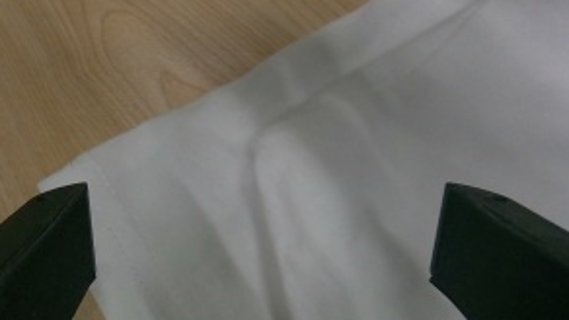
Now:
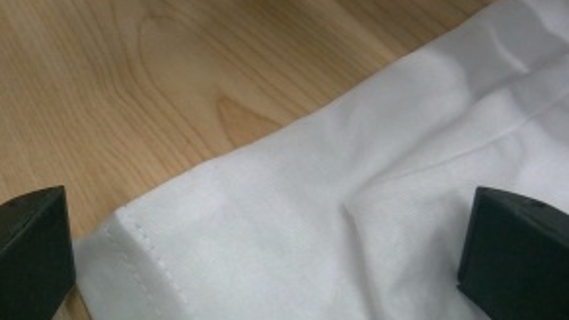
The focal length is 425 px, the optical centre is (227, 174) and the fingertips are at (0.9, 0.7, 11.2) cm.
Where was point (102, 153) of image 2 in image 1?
[72, 119]
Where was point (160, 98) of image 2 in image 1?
[117, 75]
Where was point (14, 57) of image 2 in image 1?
[5, 48]
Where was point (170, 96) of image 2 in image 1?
[124, 73]
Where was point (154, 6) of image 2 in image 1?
[115, 2]
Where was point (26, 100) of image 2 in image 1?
[14, 81]
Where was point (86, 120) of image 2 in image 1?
[61, 95]
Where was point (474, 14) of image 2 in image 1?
out of view
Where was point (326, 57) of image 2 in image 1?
[250, 38]
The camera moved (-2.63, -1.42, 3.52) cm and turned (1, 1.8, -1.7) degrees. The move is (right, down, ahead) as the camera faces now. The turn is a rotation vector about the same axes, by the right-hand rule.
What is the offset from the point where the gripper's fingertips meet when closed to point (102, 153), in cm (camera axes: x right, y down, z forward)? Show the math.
In image 1: (72, 119)
Lens distortion: small
Corrected for the turn = (72, 119) rotated by (-1, -1.8, 1.7) degrees = (59, 121)
Disparity in x = 59 - 102 = -43 px
Pixels from centre = 59 - 227 = -168 px
Depth = (focal length * move right - pixels from centre * move ahead) / disparity = (425 * (-2.63) - (-168) * 3.52) / (-43) = (-1117.75 - (-591.36)) / (-43) = -526.39 / (-43) = 12.2 cm
Right of the camera = (x - centre x) * depth / focal length = (102 - 227) * 12.2 / 425 = -3.6 cm
Down from the camera = (y - centre y) * depth / focal length = (153 - 174) * 12.2 / 425 = -0.6 cm
From the fingertips = (right, down, depth) - fingertips = (-3.6, -0.6, 12.2) - (0.9, 0.7, 11.2) = (-4.5, -1.3, 1.0) cm
Between the fingers? maybe
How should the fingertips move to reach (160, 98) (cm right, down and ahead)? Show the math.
In image 1: (117, 75)
Lens distortion: small
Corrected for the turn = (117, 75) rotated by (-1, -1.8, 1.7) degrees = (106, 79)
Disparity in x = 106 - 160 = -54 px
Pixels from centre = 106 - 227 = -121 px
Depth = (focal length * move right - pixels from centre * move ahead) / disparity = (425 * (-2.63) - (-121) * 3.52) / (-54) = (-1117.75 - (-425.92)) / (-54) = -691.83 / (-54) = 12.8 cm
Right of the camera = (x - centre x) * depth / focal length = (160 - 227) * 12.8 / 425 = -2.0 cm
Down from the camera = (y - centre y) * depth / focal length = (98 - 174) * 12.8 / 425 = -2.3 cm
From the fingertips = (right, down, depth) - fingertips = (-2.0, -2.3, 12.8) - (0.9, 0.7, 11.2) = (-2.9, -3.0, 1.6) cm
Between the fingers? no
